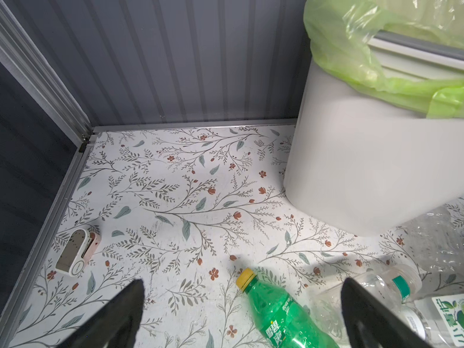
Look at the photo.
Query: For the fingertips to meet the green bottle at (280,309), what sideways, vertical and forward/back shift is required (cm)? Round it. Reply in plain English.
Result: Move the gripper 5 centimetres right, 17 centimetres down and 10 centimetres forward.
